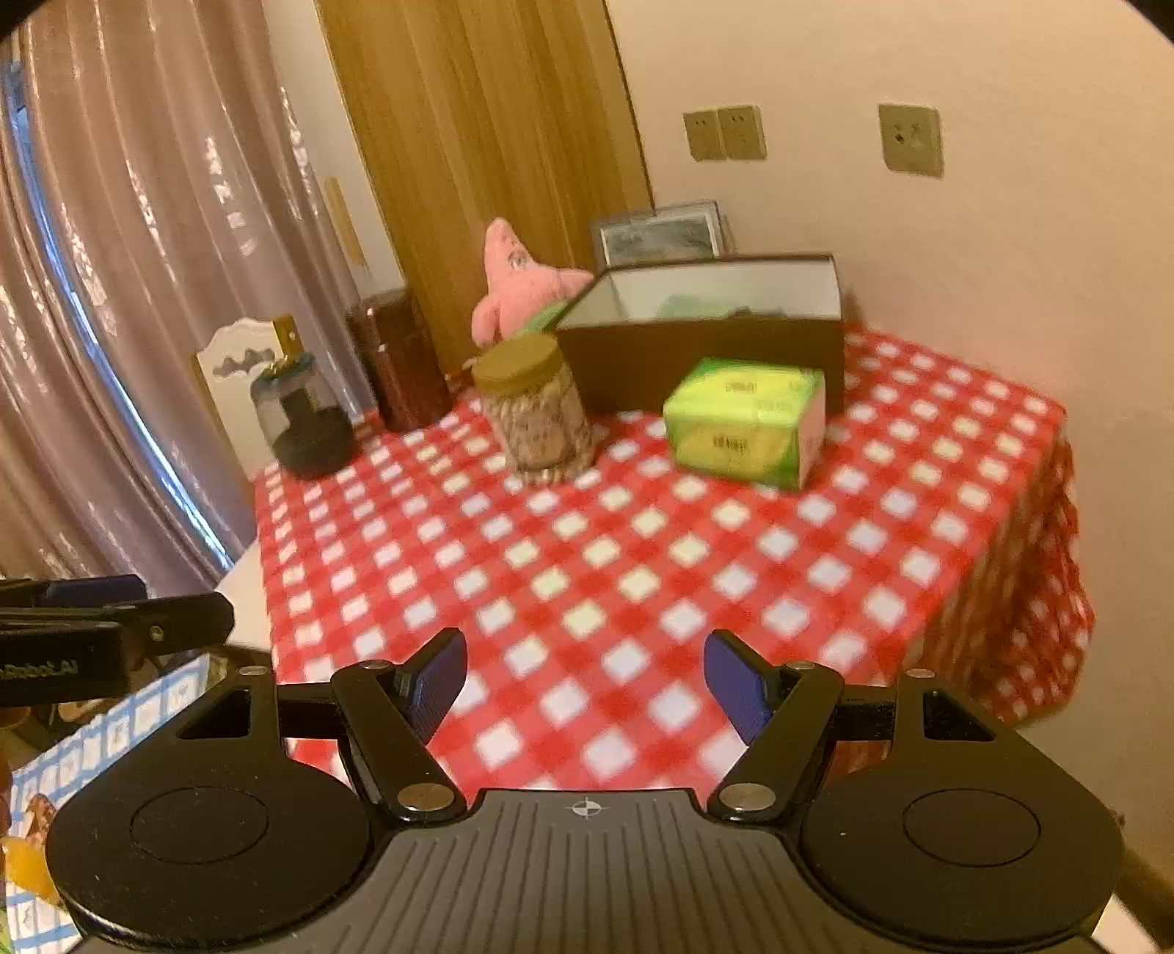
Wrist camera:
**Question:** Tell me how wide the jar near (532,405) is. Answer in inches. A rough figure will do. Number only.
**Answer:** 4

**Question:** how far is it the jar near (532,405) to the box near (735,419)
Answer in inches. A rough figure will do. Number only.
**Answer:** 8

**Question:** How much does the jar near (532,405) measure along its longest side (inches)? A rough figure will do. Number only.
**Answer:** 6

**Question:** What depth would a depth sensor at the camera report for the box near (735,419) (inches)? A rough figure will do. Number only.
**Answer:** 18

